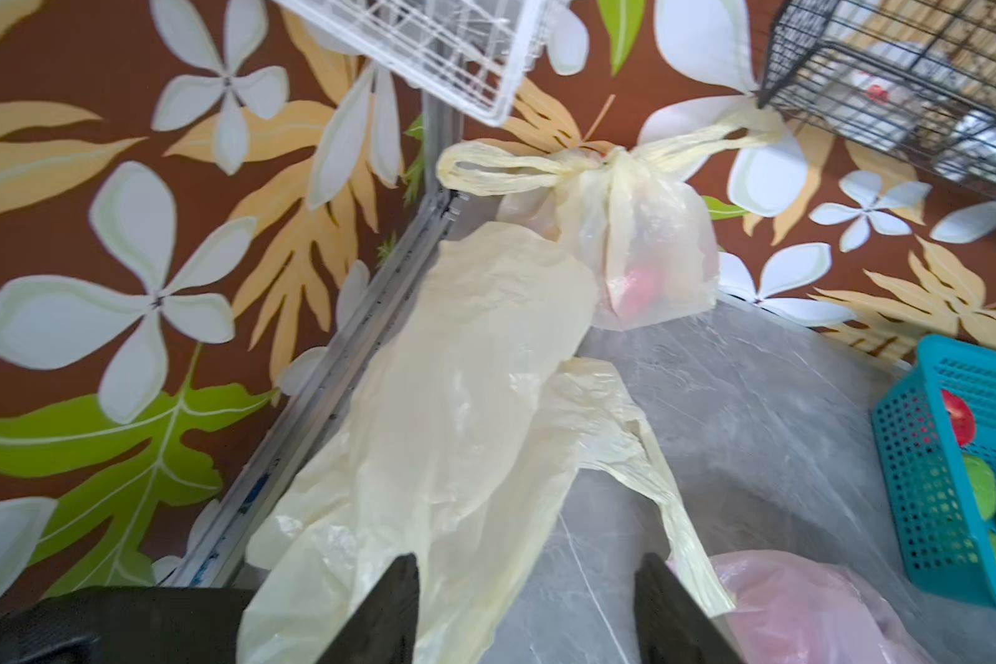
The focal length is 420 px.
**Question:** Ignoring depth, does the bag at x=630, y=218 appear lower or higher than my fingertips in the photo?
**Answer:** higher

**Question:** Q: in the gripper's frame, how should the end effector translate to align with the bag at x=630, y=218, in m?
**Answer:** right 0.101 m, up 0.005 m

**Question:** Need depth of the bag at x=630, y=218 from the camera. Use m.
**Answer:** 0.404 m

